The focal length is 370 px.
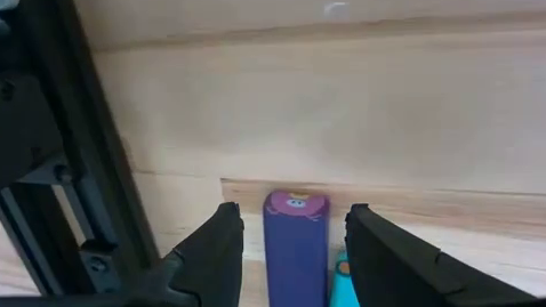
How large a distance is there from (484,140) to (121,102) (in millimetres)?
135

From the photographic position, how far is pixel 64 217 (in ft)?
0.62

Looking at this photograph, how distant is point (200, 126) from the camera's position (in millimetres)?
145

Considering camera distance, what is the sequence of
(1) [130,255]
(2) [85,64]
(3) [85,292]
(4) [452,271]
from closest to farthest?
(4) [452,271] < (2) [85,64] < (1) [130,255] < (3) [85,292]

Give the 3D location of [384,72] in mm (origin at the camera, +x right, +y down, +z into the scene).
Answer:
(35, -25, 116)

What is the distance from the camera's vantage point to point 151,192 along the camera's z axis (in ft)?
0.56

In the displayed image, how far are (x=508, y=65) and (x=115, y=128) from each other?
0.477 ft

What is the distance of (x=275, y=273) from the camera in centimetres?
15.1

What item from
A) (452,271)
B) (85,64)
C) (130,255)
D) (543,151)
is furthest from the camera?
(130,255)

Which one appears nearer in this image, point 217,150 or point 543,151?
point 543,151

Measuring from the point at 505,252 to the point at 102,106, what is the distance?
0.535ft

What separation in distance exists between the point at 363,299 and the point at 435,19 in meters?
0.08

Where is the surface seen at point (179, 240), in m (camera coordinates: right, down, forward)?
(-0.046, 0.043, 0.181)

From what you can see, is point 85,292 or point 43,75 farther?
point 85,292

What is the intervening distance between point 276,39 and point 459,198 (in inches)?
3.25

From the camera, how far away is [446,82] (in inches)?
4.42

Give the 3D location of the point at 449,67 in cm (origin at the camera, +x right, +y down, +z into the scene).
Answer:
(5.2, -2.5, 11.0)

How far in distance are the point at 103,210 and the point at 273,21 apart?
105mm

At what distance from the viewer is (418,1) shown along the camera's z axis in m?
0.10

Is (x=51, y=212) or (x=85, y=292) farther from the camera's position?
(x=85, y=292)

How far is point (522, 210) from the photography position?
12.4 centimetres

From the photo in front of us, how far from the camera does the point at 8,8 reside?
0.12 meters

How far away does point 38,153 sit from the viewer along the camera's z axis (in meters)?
0.12
